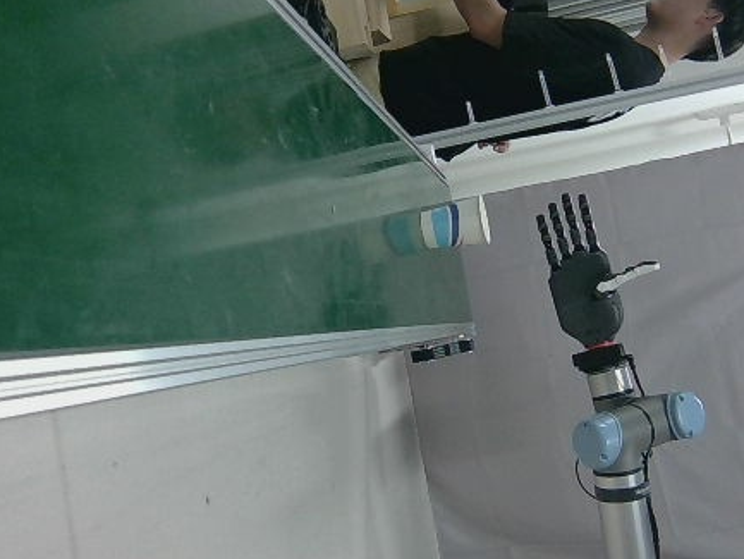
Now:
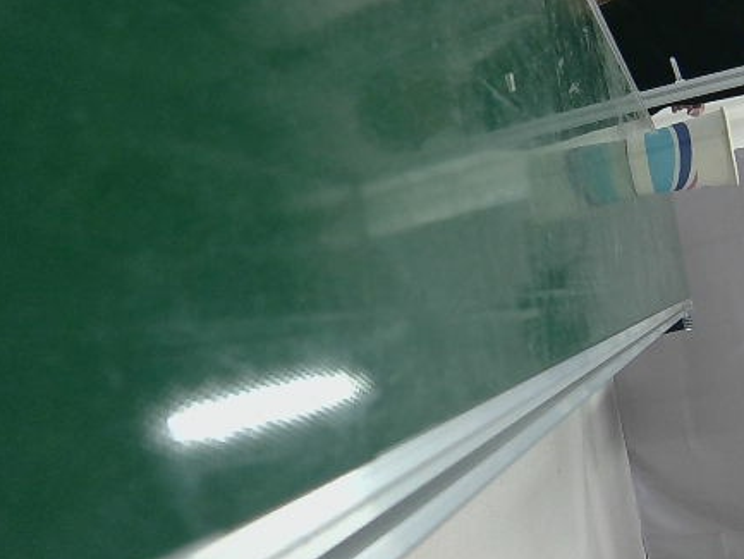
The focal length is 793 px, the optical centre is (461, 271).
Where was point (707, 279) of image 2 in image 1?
[497, 306]
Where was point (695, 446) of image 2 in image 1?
[486, 464]
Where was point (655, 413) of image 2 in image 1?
[451, 434]
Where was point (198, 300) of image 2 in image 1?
out of view
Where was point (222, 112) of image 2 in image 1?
out of view
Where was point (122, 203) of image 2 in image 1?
out of view
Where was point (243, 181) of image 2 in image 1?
out of view
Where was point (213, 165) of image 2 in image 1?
out of view
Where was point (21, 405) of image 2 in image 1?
out of view
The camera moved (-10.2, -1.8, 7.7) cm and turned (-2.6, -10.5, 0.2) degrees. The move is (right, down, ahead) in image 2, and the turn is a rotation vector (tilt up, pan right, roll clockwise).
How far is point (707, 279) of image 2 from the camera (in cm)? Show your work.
In image 1: (497, 306)
Lens distortion: small
Without the rotation = (497, 306) rotated by (2.6, 10.5, -0.2) degrees = (646, 270)
Shift in x = 646 - 707 = -61 px
Pixels from centre = 646 - 461 = 185 px
Depth = (focal length × move right - pixels from centre × move ahead) / shift = (793 × (-10.2) - 185 × 7.7) / (-61) = (-8088.6 - 1424.5) / (-61) = -9513.1 / (-61) = 156.0 cm
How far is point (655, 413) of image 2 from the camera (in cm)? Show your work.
In image 1: (451, 434)
Lens distortion: small
Without the rotation = (451, 434) rotated by (2.6, 10.5, -0.2) degrees = (598, 399)
Shift in x = 598 - 655 = -57 px
Pixels from centre = 598 - 461 = 137 px
Depth = (focal length × move right - pixels from centre × move ahead) / shift = (793 × (-10.2) - 137 × 7.7) / (-57) = (-8088.6 - 1054.9) / (-57) = -9143.5 / (-57) = 160.4 cm
